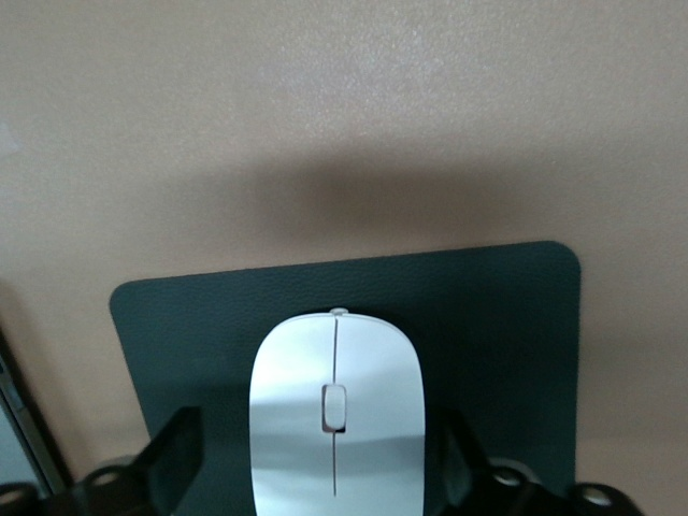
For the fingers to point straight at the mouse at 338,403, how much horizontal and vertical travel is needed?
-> 0.7 cm to the right and 1.8 cm up.
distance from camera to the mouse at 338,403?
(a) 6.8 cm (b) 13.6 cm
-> b
